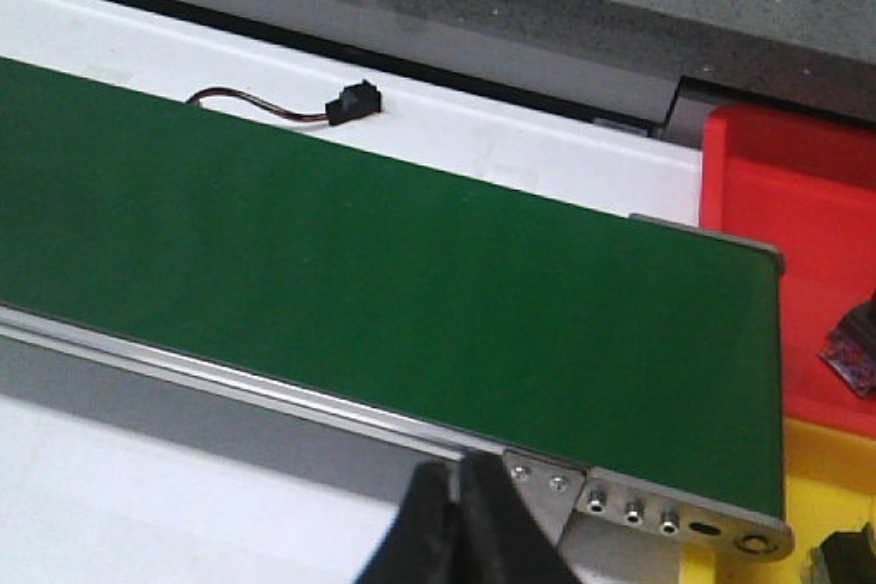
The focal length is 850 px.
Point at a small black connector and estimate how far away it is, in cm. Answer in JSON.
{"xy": [358, 99], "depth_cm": 56.2}
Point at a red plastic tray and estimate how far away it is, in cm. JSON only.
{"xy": [840, 193], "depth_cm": 57.0}
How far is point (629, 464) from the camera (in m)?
0.331
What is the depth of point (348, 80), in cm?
59.4
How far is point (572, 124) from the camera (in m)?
0.591
